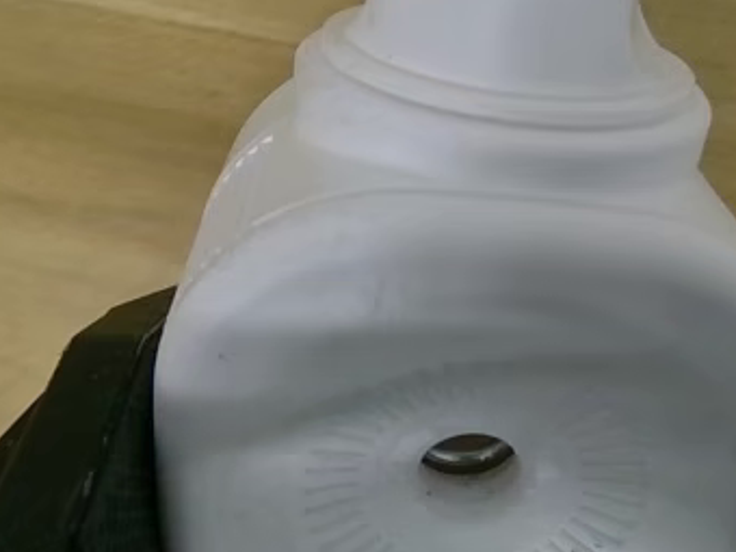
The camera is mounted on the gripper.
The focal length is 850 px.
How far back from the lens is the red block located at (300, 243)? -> not visible
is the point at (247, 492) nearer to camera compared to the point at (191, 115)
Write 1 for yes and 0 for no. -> 1
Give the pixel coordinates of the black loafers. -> not in frame
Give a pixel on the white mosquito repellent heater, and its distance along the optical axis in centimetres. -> (481, 431), 7.3 cm
